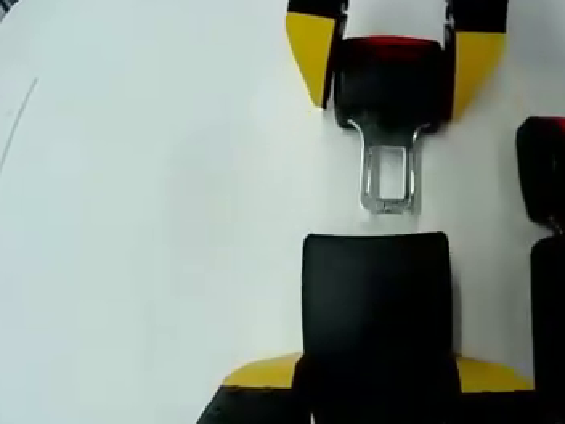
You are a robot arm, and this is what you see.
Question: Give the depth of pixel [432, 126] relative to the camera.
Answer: Roughly 14 cm from the viewpoint.

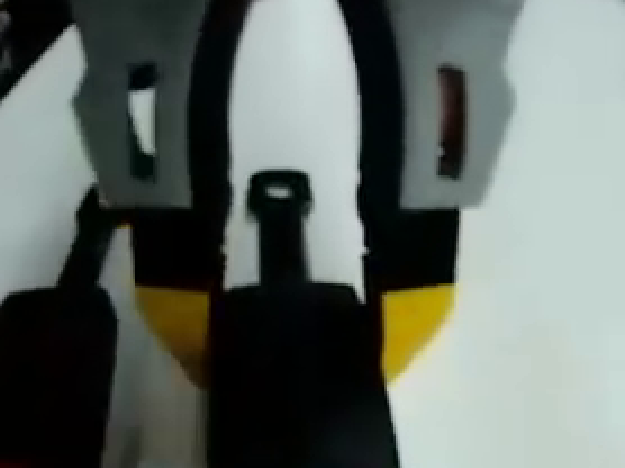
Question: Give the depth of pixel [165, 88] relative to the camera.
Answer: Roughly 9 cm from the viewpoint.

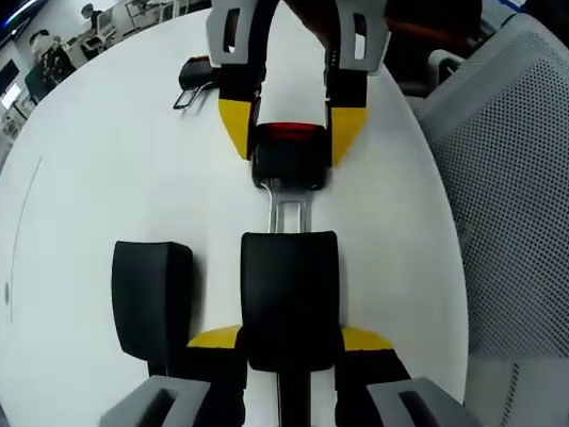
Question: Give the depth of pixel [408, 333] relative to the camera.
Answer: Roughly 12 cm from the viewpoint.

